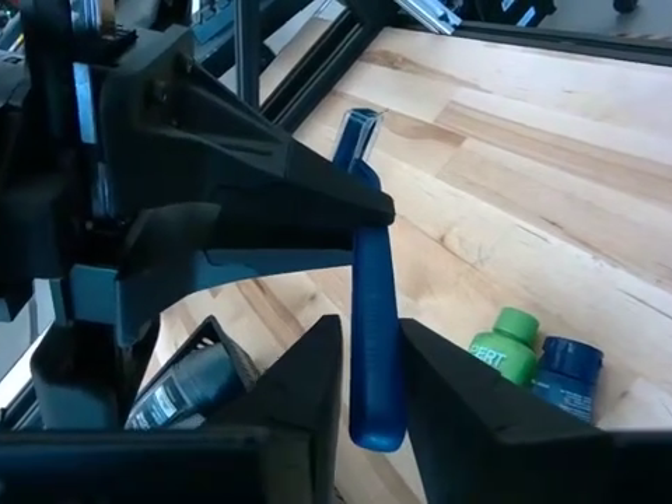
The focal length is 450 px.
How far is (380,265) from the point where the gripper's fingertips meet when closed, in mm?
19

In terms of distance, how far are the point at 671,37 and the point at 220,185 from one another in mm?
360

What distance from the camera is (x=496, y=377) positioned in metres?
0.073

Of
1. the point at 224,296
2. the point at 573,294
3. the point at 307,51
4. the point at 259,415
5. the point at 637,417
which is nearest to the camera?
the point at 259,415

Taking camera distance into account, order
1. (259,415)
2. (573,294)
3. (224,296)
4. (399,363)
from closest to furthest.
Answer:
(259,415)
(399,363)
(573,294)
(224,296)

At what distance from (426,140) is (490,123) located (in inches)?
2.31

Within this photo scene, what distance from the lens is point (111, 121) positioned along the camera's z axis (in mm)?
98

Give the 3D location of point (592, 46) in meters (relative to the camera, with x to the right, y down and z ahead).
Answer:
(0.201, -0.161, 0.358)

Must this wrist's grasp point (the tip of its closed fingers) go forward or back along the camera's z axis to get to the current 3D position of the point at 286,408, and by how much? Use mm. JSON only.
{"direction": "back", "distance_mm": 47}

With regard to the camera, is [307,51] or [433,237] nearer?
[433,237]

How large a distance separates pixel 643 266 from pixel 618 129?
0.352ft

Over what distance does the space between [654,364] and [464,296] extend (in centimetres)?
11.5

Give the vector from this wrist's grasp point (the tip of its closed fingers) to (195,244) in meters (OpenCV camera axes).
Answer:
(-0.049, -0.023, 0.022)

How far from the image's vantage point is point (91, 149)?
11.4cm

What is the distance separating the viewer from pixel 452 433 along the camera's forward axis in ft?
0.231

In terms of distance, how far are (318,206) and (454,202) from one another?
0.256 m

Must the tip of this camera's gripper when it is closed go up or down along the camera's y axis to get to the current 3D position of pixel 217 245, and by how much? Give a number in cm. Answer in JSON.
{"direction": "up", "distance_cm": 2.2}

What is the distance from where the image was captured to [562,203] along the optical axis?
30.8 centimetres

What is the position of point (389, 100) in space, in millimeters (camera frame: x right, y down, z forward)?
(56, -160, 479)

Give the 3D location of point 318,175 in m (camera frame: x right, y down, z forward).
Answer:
(-0.005, -0.021, 0.127)

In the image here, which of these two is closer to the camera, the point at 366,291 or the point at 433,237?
the point at 366,291

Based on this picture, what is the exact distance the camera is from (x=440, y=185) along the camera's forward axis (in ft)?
1.243

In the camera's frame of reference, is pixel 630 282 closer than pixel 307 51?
Yes

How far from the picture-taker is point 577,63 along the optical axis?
0.361 m

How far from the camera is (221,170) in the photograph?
0.116m

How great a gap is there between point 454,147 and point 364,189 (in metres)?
0.284

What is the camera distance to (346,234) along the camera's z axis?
0.138 m
